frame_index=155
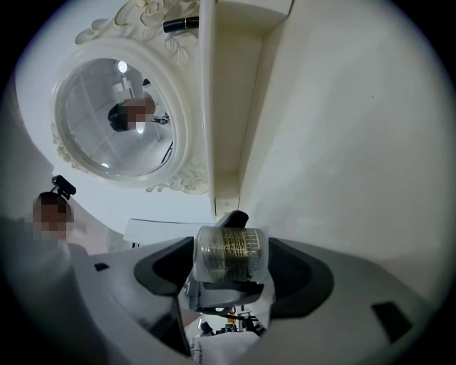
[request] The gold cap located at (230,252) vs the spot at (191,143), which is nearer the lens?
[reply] The gold cap located at (230,252).
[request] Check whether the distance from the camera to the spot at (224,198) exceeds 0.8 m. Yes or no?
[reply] No.
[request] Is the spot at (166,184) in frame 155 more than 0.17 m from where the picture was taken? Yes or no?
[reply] Yes.
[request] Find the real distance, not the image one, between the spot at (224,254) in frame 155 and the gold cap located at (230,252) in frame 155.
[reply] 0.006 m.
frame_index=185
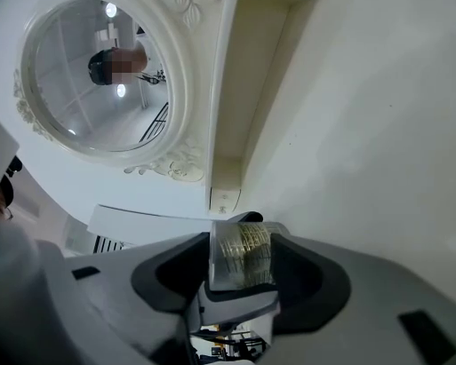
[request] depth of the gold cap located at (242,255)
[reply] 0.103 m.
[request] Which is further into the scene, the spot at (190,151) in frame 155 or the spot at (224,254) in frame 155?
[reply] The spot at (190,151) in frame 155.
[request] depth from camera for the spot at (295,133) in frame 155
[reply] 0.088 m.
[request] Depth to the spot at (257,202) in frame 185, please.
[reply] 0.240 m.
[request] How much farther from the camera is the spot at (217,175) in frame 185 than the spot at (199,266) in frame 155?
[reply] 0.269 m.
